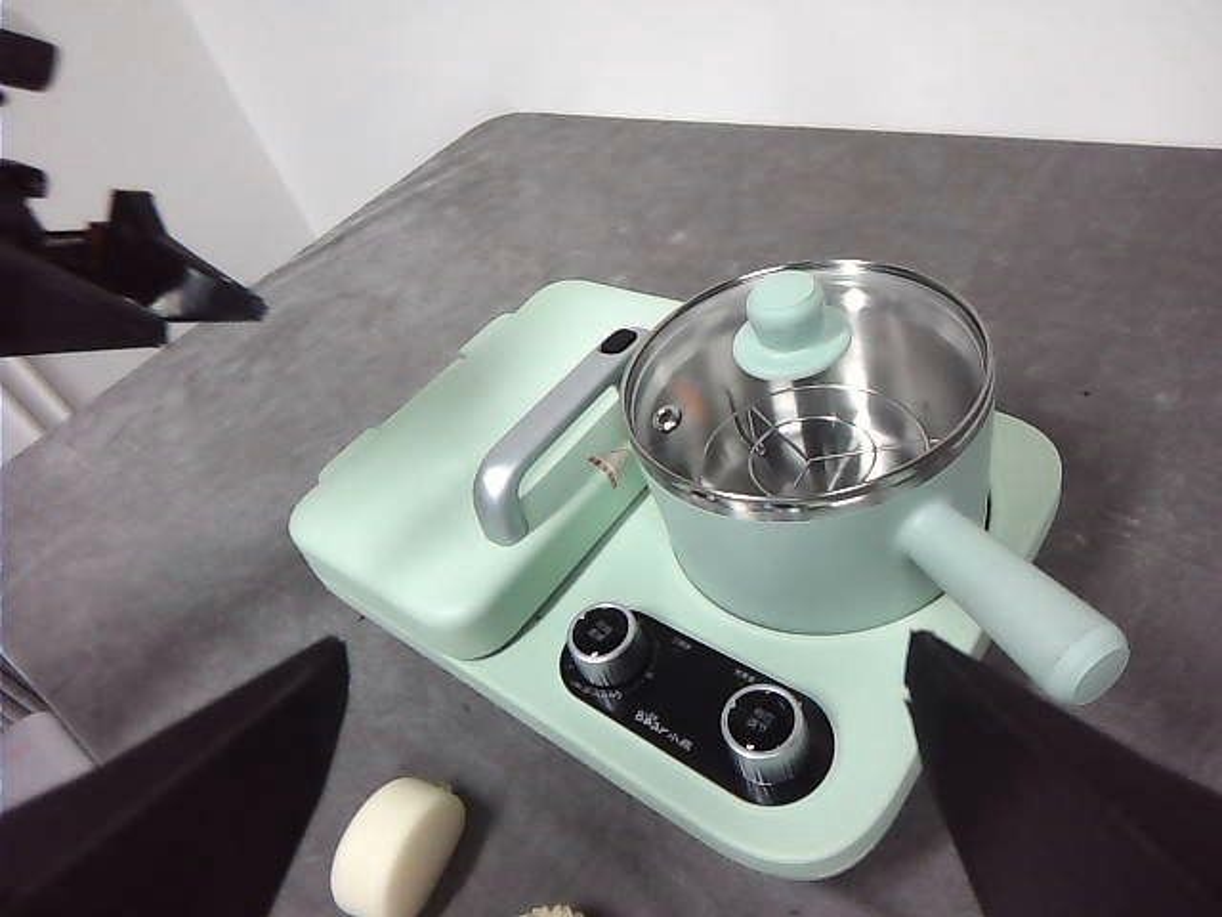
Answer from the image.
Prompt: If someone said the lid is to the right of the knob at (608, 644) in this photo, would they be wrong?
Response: No

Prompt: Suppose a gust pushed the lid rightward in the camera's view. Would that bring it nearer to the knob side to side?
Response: No

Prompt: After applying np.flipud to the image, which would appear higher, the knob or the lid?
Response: The knob

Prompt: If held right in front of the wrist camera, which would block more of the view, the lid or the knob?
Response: The lid

